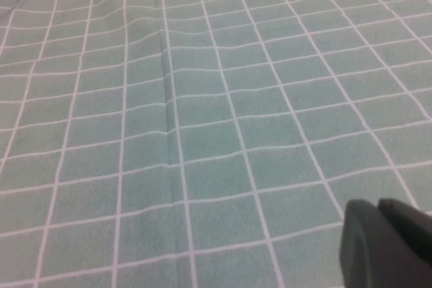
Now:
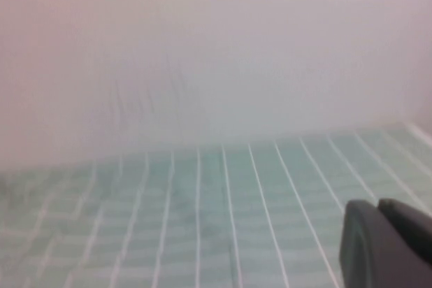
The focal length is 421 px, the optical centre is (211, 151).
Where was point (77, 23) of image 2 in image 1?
out of view
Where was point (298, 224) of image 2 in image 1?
[240, 25]
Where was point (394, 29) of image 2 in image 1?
out of view
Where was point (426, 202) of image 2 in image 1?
out of view
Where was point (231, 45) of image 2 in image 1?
out of view
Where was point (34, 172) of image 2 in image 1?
out of view
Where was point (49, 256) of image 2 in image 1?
out of view
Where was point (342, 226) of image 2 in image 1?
[287, 24]
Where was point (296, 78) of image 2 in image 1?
out of view
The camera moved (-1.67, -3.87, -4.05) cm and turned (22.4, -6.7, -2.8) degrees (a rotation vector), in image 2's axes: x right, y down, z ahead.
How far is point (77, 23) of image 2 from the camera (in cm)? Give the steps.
Match in image 1: out of view, so can't triangulate
Estimated depth ≈ 69.2 cm
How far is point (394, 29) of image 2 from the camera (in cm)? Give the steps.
Match in image 1: out of view, so can't triangulate
Estimated depth ≈ 70.8 cm
